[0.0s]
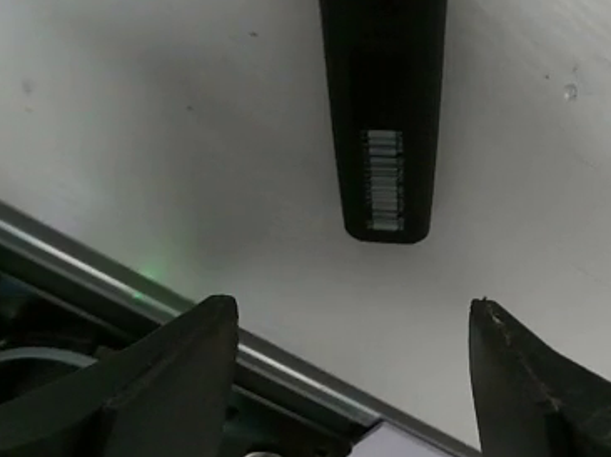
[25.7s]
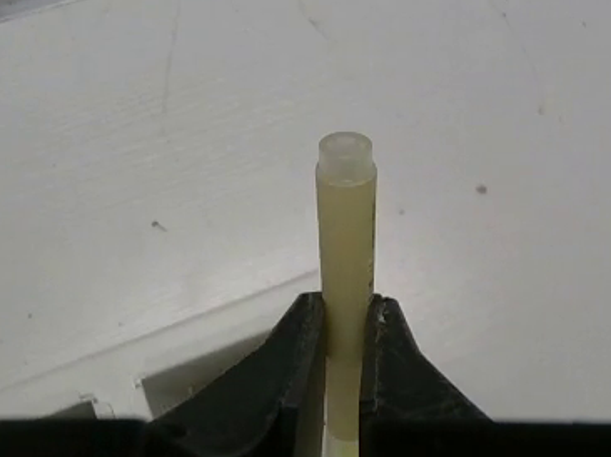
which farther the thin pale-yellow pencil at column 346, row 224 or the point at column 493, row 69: the point at column 493, row 69
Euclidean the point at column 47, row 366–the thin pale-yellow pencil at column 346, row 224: 31 cm
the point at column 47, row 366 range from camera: 39 cm
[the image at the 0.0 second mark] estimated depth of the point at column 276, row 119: 18 cm
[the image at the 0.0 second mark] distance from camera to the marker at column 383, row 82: 15 cm
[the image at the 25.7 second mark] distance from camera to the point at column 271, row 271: 41 cm
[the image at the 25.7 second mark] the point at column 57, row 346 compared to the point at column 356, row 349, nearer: the point at column 356, row 349
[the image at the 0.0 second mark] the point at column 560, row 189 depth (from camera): 17 cm
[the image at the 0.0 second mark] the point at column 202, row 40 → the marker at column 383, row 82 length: 5 cm
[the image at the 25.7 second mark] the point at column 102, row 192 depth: 42 cm
